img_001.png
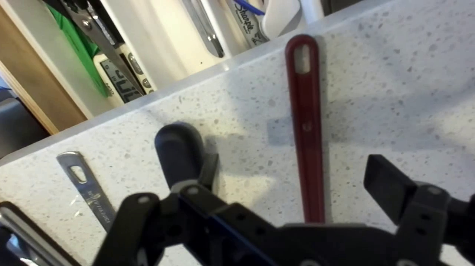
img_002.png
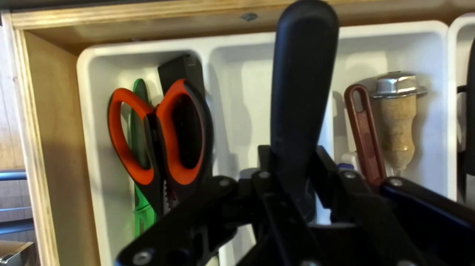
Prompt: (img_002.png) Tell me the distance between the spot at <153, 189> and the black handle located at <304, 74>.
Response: 16.2 cm.

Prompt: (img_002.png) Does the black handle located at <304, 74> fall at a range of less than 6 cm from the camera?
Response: No.

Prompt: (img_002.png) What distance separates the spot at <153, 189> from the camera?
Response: 22.6 cm.

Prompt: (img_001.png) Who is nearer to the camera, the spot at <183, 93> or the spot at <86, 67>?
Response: The spot at <183, 93>.

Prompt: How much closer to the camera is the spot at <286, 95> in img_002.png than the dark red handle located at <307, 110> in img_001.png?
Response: 4.7 cm.

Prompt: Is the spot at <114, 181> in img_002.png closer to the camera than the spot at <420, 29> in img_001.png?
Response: No.

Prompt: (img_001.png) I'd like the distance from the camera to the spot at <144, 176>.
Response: 22.3 cm.

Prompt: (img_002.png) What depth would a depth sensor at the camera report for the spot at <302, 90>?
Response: 12.8 cm.

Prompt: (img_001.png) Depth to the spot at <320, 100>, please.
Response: 18.0 cm.

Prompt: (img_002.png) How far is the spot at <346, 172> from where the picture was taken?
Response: 12.9 cm.

